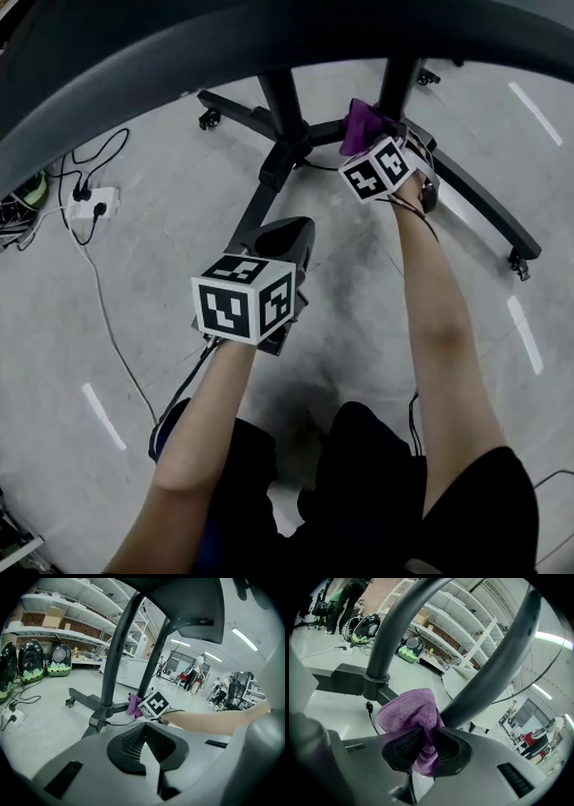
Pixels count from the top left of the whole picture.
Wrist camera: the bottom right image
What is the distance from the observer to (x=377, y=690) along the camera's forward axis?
0.132 meters

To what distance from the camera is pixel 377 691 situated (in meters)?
0.133

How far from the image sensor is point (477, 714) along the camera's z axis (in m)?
0.087

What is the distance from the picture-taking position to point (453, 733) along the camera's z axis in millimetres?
75

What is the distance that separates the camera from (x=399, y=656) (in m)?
0.916

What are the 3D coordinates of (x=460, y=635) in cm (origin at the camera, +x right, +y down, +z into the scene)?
(66.2, -125.1, 114.7)

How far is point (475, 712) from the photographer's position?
0.278 feet

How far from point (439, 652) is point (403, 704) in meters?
1.960

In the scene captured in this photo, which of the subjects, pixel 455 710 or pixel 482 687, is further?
pixel 455 710

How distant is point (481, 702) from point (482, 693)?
0.038ft

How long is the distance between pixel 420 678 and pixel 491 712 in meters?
0.702

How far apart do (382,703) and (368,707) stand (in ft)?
0.295

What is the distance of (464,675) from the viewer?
100.9 centimetres

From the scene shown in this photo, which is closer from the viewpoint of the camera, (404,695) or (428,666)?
(404,695)

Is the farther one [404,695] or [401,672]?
[401,672]

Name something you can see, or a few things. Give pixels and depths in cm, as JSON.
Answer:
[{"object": "purple cloth", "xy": [409, 710], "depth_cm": 9.8}]

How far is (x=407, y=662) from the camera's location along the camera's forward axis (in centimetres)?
88.9

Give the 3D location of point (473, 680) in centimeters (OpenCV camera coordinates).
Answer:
(6.6, -1.7, 9.2)
